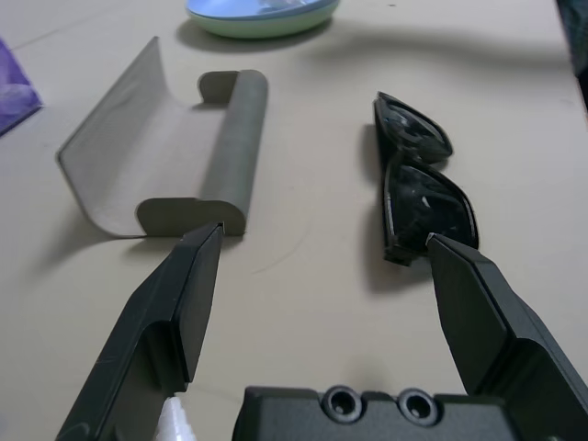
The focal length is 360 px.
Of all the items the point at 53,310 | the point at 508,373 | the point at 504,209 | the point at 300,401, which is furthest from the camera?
the point at 504,209

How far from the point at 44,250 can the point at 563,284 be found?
274 mm

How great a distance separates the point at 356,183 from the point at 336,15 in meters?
0.33

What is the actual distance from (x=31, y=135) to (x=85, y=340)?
0.703ft

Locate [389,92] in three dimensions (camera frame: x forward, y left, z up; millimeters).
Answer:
(311, -82, 113)

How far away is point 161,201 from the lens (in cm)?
18.4

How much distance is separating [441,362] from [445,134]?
165mm

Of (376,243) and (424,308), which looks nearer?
(424,308)

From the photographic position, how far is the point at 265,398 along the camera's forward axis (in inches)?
2.37

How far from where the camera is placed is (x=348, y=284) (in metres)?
0.18

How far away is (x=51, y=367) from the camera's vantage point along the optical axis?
0.15 metres

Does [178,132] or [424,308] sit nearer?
[424,308]

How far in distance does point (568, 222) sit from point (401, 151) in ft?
0.33

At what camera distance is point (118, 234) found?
0.20 m

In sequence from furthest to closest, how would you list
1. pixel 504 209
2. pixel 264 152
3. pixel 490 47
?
1. pixel 490 47
2. pixel 264 152
3. pixel 504 209

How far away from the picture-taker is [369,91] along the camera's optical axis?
31.4 cm

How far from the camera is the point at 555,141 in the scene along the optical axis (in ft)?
0.82

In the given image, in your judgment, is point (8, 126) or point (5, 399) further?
point (8, 126)

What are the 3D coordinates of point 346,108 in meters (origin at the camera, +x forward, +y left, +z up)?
(0.295, -0.043, 0.093)

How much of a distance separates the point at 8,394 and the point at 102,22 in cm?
49.9

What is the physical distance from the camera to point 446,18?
424 mm

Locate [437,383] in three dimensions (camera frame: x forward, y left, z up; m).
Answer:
(0.143, -0.057, -0.064)

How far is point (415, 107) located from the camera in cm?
29.1
